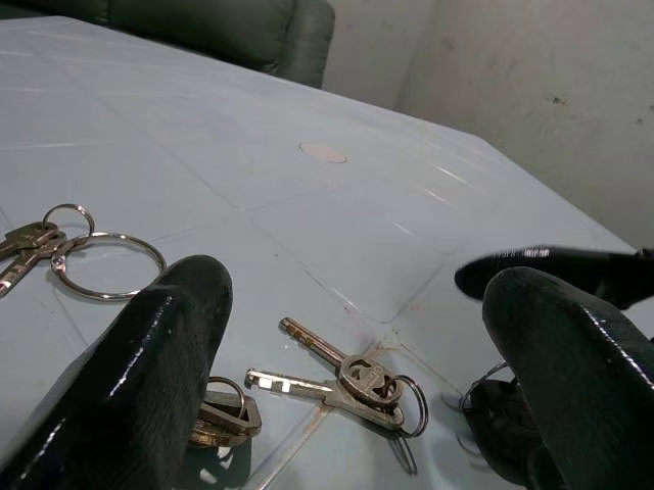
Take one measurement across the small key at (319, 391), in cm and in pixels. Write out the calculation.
Actual size ≈ 6.1 cm
Opposite edges: (248, 370), (404, 417)
Size in pixels = √((404 − 248)² + (417 − 370)²) = 163 px
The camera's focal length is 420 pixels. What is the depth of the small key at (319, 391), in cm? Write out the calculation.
Depth = focal length × actual size / size in pixels = 420 × 6.1 / 163 = 15.7 cm
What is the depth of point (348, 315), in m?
0.200
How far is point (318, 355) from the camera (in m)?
0.171
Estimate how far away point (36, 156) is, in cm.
22.9
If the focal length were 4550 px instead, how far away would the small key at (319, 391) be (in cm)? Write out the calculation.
Depth = focal length × actual size / size in pixels = 4550 × 6.1 / 163 = 170.3 cm
